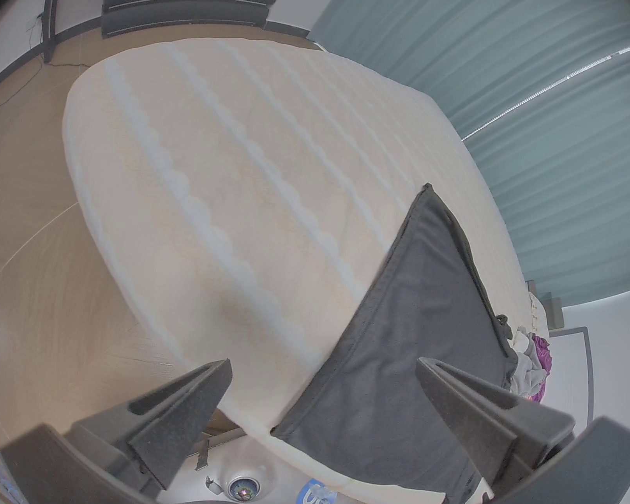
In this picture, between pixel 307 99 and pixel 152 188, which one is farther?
pixel 307 99

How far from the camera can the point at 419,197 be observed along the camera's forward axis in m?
0.316

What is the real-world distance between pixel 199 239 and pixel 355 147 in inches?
9.37

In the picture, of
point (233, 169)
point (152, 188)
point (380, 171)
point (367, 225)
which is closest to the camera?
point (152, 188)

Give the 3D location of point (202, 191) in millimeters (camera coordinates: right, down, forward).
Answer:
(-87, -47, 143)

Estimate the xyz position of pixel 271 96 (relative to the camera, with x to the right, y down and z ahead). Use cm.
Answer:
(-5.6, -19.5, 21.6)

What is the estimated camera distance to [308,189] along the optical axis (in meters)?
0.196

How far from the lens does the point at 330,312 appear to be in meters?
0.169

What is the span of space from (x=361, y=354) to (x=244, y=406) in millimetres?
109

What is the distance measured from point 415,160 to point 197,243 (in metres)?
0.420

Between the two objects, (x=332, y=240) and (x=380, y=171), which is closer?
(x=332, y=240)

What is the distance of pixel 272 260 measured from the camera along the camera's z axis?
0.510 ft

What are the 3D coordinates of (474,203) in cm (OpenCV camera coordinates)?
(54.2, -17.4, 56.5)

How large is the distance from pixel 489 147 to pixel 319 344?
168.5 centimetres

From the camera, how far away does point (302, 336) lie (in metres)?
0.150

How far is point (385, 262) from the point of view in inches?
8.71

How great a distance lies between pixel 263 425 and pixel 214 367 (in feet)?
0.277

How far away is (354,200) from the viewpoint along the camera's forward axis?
22.6 centimetres

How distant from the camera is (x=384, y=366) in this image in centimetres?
17.6

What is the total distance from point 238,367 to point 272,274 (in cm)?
7.2

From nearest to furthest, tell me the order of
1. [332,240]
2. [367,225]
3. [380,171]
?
[332,240] < [367,225] < [380,171]

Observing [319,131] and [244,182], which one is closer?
[244,182]

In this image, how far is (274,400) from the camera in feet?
0.414
